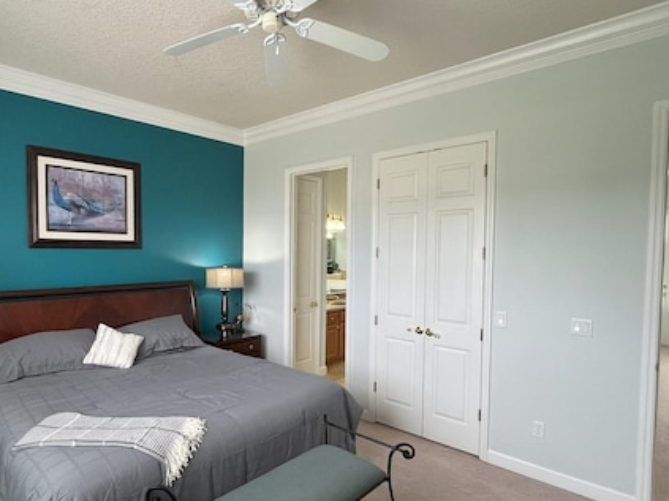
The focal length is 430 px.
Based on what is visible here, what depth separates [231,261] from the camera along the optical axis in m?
4.71

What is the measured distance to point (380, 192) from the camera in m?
3.83

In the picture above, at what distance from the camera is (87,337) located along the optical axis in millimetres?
3006

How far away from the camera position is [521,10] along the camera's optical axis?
259 centimetres

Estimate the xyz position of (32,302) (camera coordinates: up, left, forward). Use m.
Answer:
(-0.41, 2.36, 2.99)

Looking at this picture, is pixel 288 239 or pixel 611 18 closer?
pixel 611 18

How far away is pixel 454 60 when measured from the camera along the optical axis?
127 inches

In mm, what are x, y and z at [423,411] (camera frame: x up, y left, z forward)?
(-1342, -700, 3609)

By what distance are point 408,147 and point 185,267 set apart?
243 centimetres

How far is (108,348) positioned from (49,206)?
4.21 feet

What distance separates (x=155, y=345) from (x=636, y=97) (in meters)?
3.64

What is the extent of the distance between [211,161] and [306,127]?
1092 millimetres

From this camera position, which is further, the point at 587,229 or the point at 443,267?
the point at 443,267

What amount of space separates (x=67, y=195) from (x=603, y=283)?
393cm

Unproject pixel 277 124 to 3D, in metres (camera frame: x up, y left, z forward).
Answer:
(1.32, 0.63, 4.47)

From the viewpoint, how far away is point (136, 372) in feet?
9.13

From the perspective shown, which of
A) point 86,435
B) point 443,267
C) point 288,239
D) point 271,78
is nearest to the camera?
point 86,435

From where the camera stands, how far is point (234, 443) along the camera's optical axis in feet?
6.52

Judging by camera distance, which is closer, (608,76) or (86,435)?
(86,435)

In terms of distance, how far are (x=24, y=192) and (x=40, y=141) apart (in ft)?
1.42

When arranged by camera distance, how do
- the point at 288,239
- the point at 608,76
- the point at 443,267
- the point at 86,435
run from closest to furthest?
1. the point at 86,435
2. the point at 608,76
3. the point at 443,267
4. the point at 288,239

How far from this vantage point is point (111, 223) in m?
3.58

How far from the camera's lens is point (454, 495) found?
2795 mm
